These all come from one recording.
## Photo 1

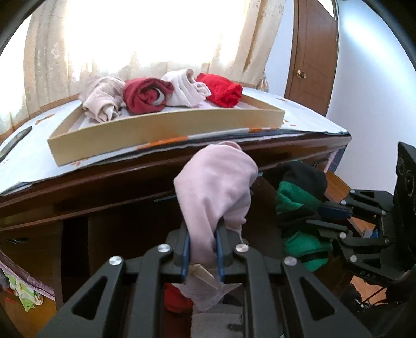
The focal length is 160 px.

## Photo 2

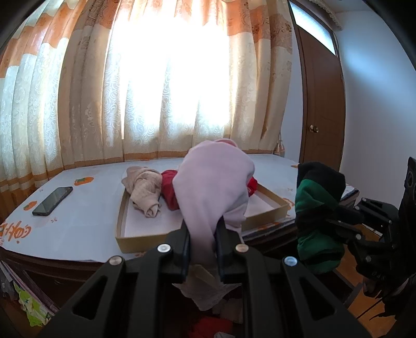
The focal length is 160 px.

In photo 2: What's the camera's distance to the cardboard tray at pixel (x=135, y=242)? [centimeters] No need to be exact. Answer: The camera is 18 cm from the cardboard tray at pixel (x=135, y=242).
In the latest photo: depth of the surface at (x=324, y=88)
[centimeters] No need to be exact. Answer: 88 cm.
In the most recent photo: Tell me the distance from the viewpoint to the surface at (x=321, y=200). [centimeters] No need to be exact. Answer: 12 cm.
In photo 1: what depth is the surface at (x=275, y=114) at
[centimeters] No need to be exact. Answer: Roughly 20 cm from the viewpoint.
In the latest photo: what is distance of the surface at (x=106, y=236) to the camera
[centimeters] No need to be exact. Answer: The surface at (x=106, y=236) sits about 21 cm away.
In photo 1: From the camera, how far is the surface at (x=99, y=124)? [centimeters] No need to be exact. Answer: 11 cm or so.
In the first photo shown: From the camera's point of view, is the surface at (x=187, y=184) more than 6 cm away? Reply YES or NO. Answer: YES.
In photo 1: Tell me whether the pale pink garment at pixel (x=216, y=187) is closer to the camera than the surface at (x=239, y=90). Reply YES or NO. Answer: YES.
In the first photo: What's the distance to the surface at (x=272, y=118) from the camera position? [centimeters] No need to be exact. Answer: I'd estimate 20 cm.
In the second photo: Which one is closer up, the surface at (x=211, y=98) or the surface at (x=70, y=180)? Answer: It's the surface at (x=70, y=180).
